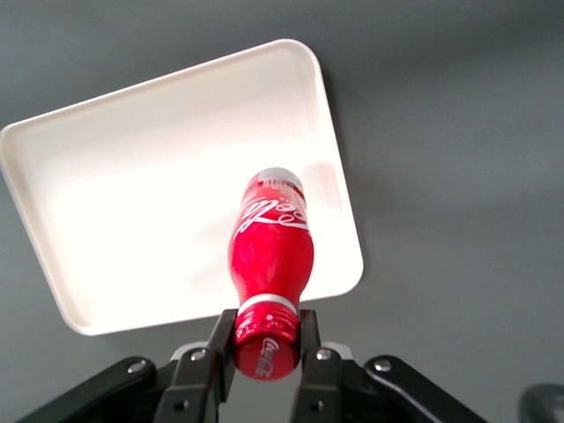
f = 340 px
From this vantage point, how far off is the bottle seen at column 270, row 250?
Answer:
15.8cm
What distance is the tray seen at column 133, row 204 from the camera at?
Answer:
38.6cm
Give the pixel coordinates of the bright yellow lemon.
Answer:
I can't see the bright yellow lemon here.
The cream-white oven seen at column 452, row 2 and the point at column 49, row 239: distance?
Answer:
I can't find the cream-white oven in this picture.
